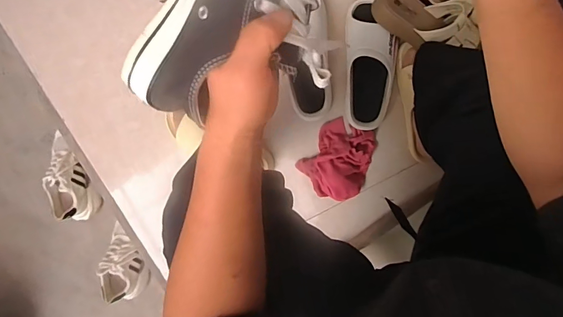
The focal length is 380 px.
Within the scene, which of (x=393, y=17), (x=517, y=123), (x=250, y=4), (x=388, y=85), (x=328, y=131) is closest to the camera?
(x=250, y=4)

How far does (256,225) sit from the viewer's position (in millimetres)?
343

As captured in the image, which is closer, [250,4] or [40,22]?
[250,4]

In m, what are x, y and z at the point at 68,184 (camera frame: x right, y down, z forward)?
(-0.515, 0.059, 1.001)

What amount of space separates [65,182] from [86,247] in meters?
0.244

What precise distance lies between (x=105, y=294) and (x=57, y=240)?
232mm

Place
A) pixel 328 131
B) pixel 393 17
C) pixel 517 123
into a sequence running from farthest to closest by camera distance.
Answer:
pixel 328 131, pixel 393 17, pixel 517 123

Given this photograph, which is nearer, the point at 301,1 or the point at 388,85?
the point at 301,1

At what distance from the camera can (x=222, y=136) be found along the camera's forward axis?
0.911 feet

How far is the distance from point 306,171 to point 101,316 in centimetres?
81.3

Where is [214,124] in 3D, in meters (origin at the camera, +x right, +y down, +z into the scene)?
(-0.047, -0.025, 0.278)

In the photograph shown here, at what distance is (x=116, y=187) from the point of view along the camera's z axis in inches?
36.21

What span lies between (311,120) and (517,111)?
21.50 inches

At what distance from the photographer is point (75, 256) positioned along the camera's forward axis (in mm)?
1158

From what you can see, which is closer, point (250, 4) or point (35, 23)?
point (250, 4)

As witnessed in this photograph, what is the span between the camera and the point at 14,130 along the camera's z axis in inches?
43.08

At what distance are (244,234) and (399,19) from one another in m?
0.530

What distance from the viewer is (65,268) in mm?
1172

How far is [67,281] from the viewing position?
118.3cm

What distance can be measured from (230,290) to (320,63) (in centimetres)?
20.2

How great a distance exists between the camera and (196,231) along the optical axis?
309mm

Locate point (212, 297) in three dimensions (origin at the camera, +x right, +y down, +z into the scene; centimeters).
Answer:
(-5.4, 11.4, 32.7)

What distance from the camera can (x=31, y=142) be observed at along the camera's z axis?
3.608 ft
